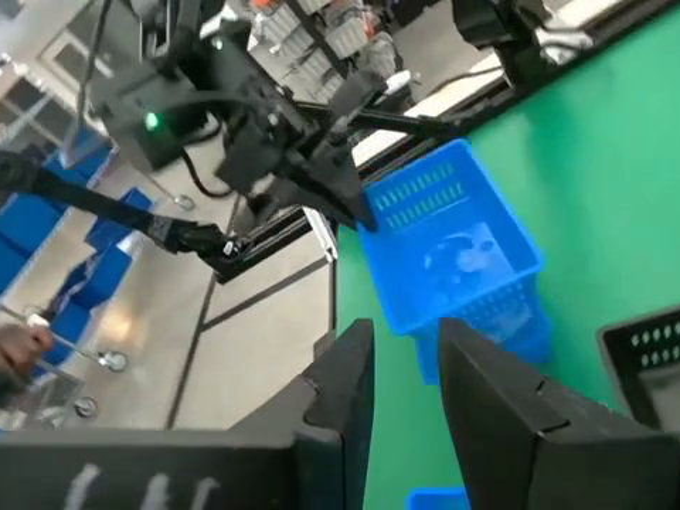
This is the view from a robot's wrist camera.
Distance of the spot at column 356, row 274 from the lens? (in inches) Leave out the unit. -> 25.1
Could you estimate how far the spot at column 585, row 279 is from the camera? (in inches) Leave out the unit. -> 16.4
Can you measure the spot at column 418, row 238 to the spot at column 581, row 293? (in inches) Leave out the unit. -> 6.2
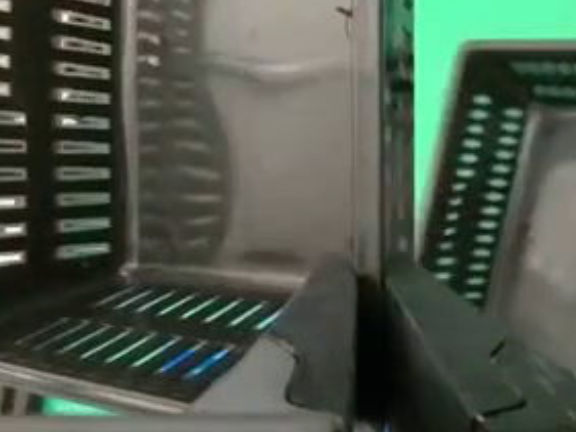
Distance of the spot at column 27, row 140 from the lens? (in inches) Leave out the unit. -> 6.8
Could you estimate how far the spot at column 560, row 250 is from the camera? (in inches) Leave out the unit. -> 12.3
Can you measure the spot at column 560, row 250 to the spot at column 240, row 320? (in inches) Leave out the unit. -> 7.9
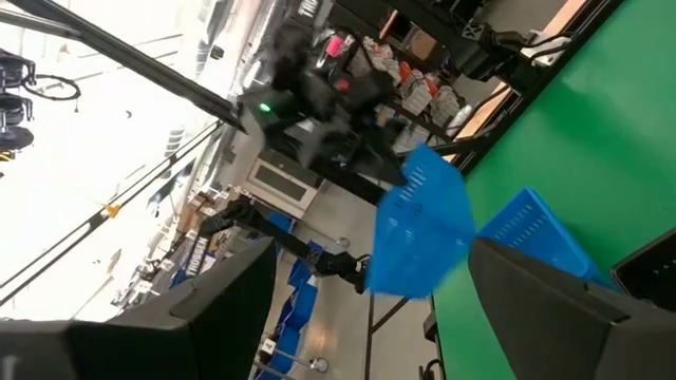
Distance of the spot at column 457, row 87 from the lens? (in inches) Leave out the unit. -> 138.4
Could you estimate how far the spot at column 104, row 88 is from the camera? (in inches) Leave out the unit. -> 119.3
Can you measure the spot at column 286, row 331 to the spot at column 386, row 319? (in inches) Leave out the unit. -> 51.4
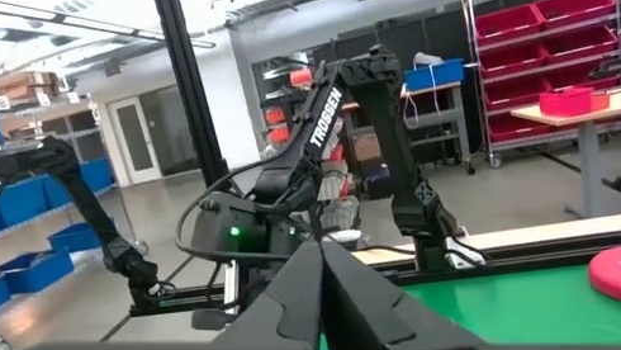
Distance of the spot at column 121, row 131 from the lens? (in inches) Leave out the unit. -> 189.8
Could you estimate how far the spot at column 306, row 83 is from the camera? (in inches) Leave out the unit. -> 124.7
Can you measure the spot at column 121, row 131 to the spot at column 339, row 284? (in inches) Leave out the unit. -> 208.3
